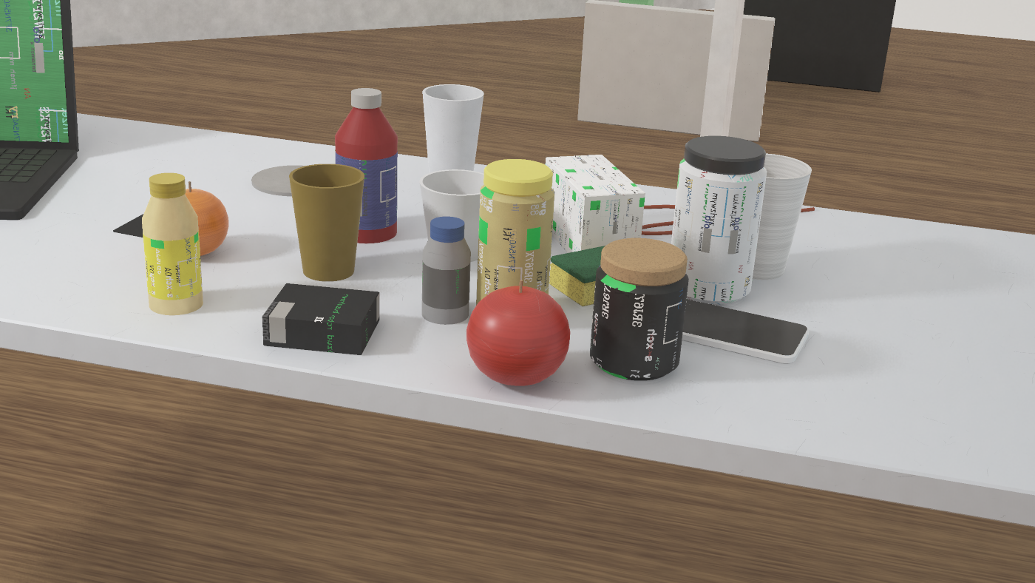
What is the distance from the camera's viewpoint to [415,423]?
213.3cm

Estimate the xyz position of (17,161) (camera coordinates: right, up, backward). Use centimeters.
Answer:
(-56.9, 14.8, -140.3)

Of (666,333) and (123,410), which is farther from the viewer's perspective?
(123,410)

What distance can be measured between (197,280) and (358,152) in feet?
0.726

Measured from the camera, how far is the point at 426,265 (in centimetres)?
108.7

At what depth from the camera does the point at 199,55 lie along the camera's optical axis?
14.358 ft

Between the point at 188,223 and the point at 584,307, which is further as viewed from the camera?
the point at 584,307

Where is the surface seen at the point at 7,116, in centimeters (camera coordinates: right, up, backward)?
(-59.5, 20.4, -143.9)

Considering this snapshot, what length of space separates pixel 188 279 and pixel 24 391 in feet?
4.081

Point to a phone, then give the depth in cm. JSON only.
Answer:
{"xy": [743, 332], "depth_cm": 109.5}

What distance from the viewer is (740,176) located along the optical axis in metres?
1.114

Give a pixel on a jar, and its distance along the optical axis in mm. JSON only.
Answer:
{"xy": [719, 215], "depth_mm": 1124}

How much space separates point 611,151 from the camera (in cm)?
359.1

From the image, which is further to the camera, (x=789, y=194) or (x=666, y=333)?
(x=789, y=194)

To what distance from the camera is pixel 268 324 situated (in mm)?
1037

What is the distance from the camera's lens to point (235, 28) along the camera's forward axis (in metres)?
4.640

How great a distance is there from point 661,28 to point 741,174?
2.661 m

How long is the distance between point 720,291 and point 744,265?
0.033m

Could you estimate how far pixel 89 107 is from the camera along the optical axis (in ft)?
12.278
